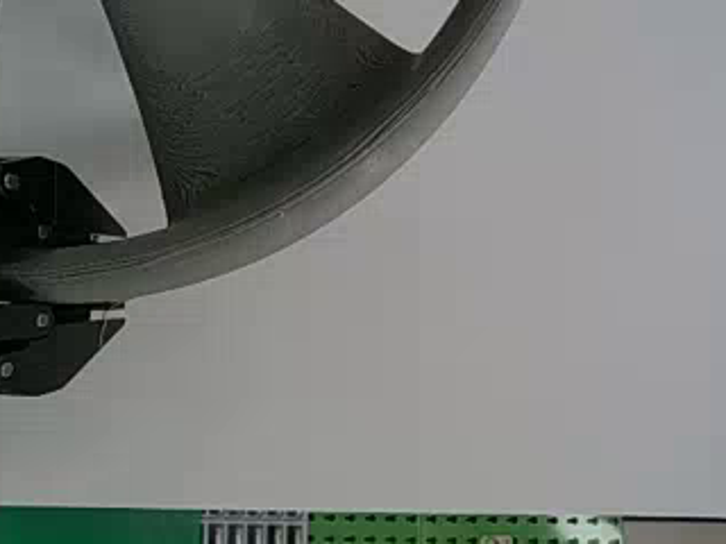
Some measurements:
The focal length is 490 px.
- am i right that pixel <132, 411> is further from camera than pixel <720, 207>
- No.
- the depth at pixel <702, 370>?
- Around 0.386 m.
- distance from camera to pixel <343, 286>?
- Around 0.370 m.
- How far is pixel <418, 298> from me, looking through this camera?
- Around 0.374 m.
